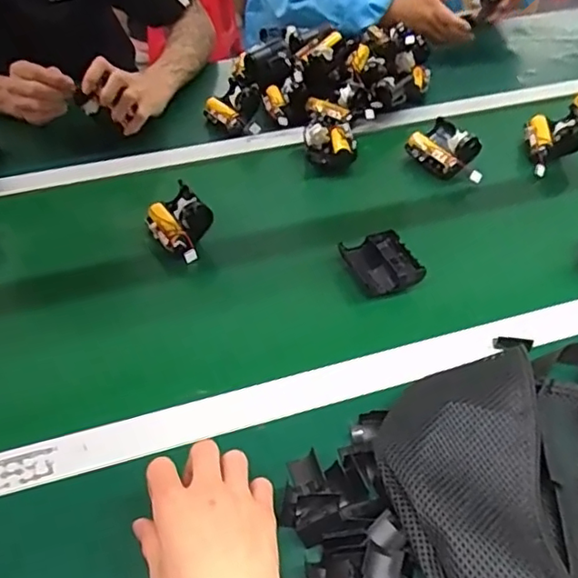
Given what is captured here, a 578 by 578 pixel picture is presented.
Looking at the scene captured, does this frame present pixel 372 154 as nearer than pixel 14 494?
No

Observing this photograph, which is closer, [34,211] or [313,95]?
[34,211]

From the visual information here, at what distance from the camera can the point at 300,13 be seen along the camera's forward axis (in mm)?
1078

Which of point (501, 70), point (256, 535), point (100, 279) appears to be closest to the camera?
point (256, 535)

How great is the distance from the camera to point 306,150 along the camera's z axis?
2.666ft

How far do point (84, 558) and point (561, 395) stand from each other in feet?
1.33

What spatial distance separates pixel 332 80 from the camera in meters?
0.90

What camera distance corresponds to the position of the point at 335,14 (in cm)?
105.0

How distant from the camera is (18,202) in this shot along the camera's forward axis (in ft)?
2.52

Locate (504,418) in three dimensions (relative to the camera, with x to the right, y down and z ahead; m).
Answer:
(0.156, 0.094, 0.427)

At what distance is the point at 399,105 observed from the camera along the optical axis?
902 mm

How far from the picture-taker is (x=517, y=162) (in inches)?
33.36

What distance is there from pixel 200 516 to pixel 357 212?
0.46 metres

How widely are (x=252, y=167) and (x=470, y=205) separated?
0.29 meters

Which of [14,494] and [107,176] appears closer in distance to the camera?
[14,494]

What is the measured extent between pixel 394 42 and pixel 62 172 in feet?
1.72

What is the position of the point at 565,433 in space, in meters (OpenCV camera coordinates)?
(0.227, 0.118, 0.482)

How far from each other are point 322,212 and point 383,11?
0.50 m

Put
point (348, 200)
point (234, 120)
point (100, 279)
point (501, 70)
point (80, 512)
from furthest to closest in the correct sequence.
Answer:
1. point (501, 70)
2. point (234, 120)
3. point (348, 200)
4. point (100, 279)
5. point (80, 512)

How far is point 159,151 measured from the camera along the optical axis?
2.709ft

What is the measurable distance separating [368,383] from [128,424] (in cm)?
21.1

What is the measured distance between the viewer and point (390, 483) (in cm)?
40.6

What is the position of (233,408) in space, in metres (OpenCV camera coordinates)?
(-0.048, 0.103, 0.502)
